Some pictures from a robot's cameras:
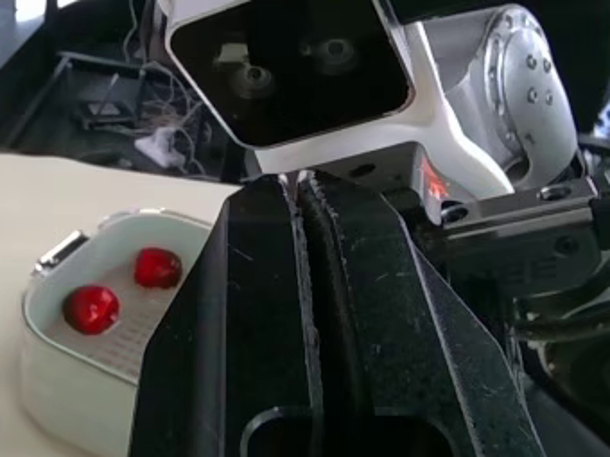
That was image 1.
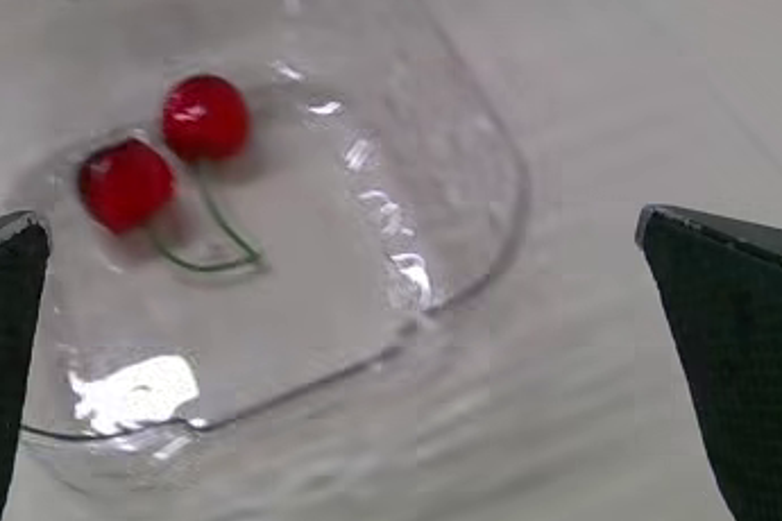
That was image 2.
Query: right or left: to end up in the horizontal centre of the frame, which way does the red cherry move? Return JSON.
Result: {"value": "right"}
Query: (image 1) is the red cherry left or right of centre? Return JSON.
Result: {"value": "left"}
